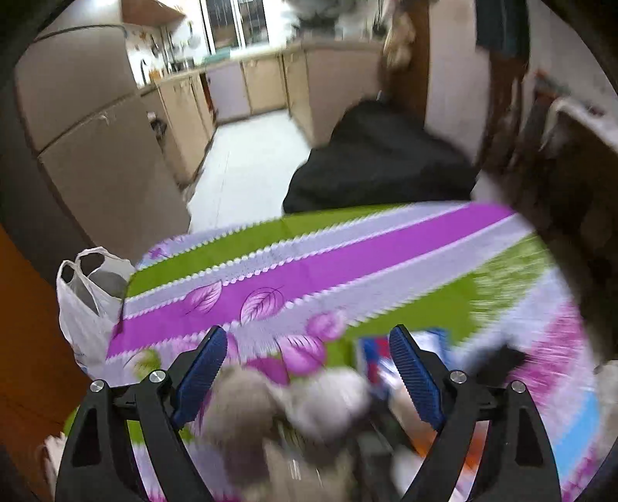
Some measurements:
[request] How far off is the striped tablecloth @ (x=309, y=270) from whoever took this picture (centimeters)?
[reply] 24.7 cm, roughly.
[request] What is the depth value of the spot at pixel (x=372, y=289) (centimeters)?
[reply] It's roughly 22.5 cm from the lens.
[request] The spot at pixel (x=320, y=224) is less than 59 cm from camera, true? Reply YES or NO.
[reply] YES
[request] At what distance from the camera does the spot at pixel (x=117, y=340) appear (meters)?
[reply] About 0.209 m from the camera.
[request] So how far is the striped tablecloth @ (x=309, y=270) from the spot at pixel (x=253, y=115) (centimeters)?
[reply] About 284.1 cm apart.
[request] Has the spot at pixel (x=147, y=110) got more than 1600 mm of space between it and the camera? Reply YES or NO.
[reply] NO
